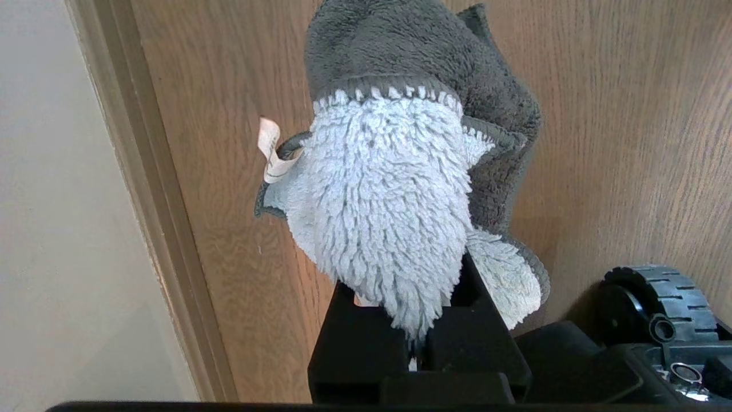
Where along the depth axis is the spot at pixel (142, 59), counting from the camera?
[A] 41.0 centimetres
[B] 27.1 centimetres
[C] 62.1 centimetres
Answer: A
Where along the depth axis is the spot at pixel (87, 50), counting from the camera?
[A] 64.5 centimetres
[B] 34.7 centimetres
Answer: B
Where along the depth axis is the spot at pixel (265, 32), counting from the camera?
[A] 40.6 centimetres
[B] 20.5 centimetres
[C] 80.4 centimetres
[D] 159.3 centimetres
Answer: A
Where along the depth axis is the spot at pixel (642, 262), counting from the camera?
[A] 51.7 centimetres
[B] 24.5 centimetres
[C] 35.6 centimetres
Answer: A
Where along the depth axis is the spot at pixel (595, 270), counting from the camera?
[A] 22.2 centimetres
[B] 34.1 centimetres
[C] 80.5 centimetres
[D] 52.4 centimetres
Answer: D
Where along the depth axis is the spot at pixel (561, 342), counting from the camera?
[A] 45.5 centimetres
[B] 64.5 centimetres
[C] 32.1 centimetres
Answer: A
